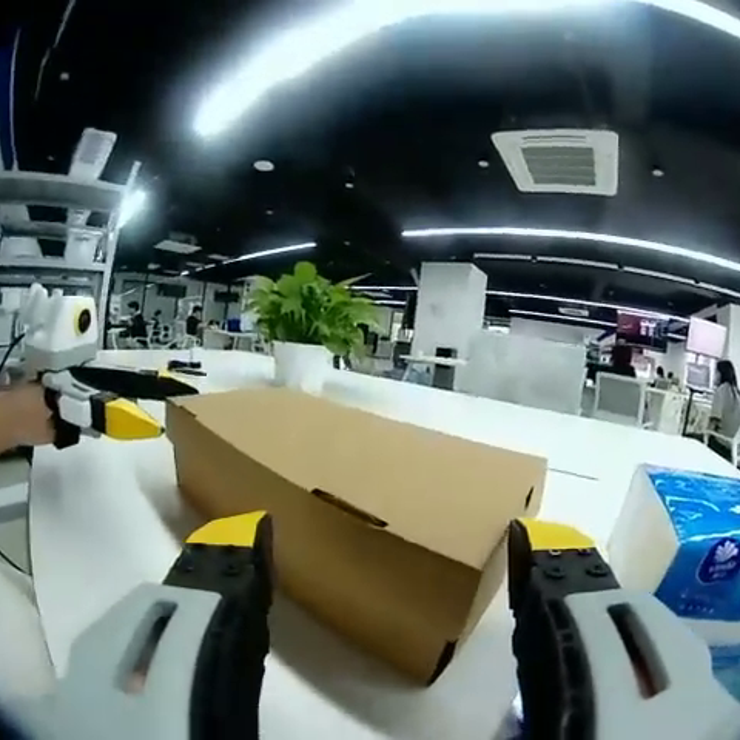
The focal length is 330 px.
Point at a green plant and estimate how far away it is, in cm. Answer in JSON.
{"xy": [304, 309], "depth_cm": 74.5}
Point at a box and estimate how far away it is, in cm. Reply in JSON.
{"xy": [390, 512], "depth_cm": 12.2}
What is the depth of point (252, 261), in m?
5.199
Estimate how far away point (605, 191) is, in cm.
196.3
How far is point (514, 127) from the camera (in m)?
1.722
